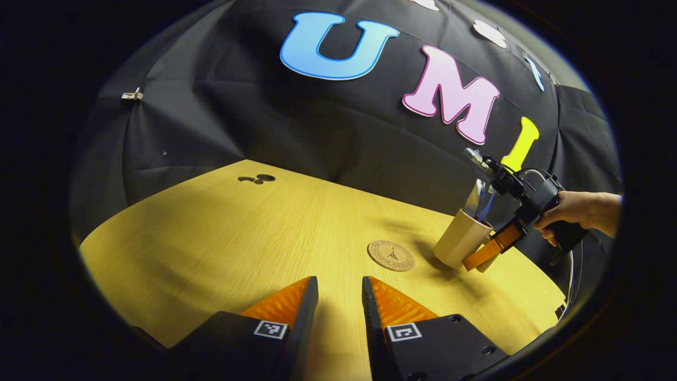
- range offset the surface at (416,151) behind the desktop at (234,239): 333 mm.
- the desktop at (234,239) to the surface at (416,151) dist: 554 mm.
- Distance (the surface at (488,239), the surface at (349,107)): 494 mm.
